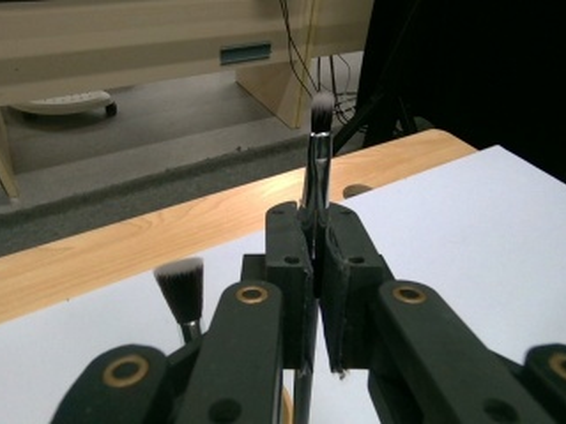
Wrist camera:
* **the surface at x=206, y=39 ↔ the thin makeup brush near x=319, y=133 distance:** 1.39 meters.
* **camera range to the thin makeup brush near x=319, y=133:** 0.09 meters.
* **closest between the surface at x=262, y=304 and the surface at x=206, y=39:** The surface at x=262, y=304.
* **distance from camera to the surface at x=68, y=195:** 1.31 meters.
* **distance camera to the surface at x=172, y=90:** 1.96 meters.
